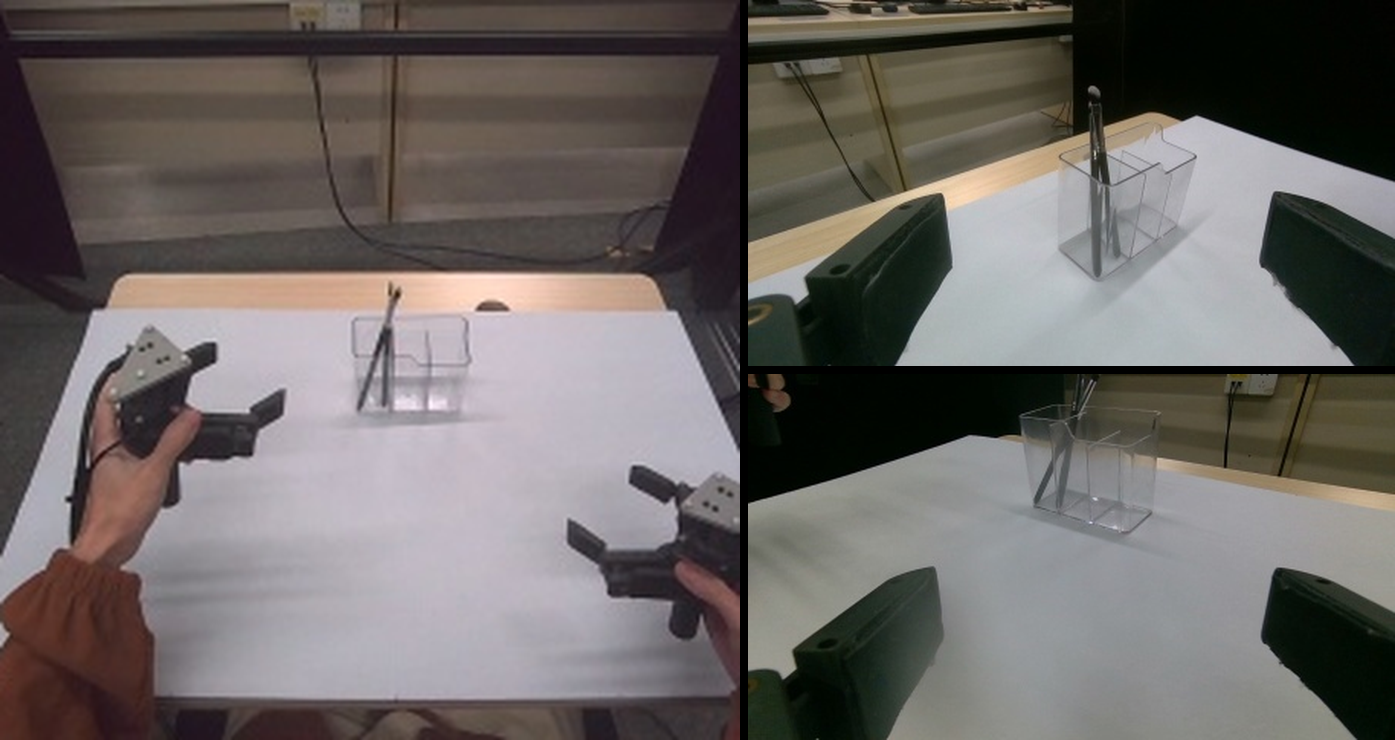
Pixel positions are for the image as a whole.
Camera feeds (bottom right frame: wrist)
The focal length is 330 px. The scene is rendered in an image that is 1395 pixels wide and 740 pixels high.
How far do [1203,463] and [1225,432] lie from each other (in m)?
0.15

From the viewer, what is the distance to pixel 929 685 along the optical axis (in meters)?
0.20

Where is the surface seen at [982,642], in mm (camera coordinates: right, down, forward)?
(-59, 57, 220)

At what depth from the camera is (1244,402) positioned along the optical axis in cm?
125.9

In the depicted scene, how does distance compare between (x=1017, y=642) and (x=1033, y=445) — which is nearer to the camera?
(x=1017, y=642)

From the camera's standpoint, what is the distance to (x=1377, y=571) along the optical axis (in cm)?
24.7

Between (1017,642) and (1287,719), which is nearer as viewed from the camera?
(1287,719)

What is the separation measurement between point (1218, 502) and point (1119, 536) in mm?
126

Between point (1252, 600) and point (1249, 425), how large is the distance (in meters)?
1.32

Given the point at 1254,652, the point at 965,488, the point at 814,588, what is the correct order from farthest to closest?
1. the point at 965,488
2. the point at 814,588
3. the point at 1254,652

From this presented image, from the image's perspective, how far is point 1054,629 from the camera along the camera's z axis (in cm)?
22.4

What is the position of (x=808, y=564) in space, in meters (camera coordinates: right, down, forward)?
(-0.251, 0.009, 0.314)

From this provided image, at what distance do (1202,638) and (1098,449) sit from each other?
0.17 meters

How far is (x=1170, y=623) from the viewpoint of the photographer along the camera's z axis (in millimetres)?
221

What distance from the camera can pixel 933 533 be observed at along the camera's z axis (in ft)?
1.14

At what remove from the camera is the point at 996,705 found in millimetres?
181

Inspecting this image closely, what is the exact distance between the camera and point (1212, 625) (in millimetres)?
217
